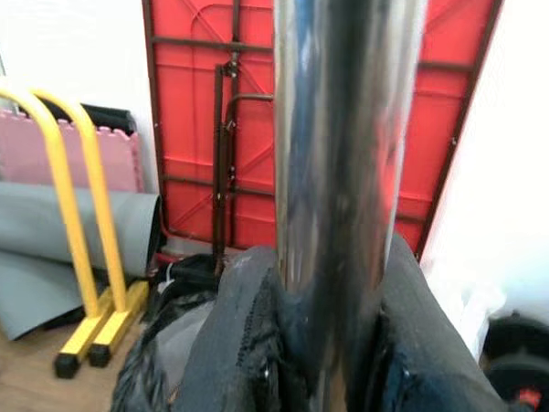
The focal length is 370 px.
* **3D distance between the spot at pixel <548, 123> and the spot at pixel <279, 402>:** 1177 millimeters
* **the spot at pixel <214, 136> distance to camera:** 1047 millimeters
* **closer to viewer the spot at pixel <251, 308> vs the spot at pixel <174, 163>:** the spot at pixel <251, 308>
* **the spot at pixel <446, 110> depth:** 950 millimeters
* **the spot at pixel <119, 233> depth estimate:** 1107 millimeters
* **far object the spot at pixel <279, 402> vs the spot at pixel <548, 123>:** the spot at pixel <548, 123>
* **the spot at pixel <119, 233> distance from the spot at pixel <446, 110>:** 972 millimeters
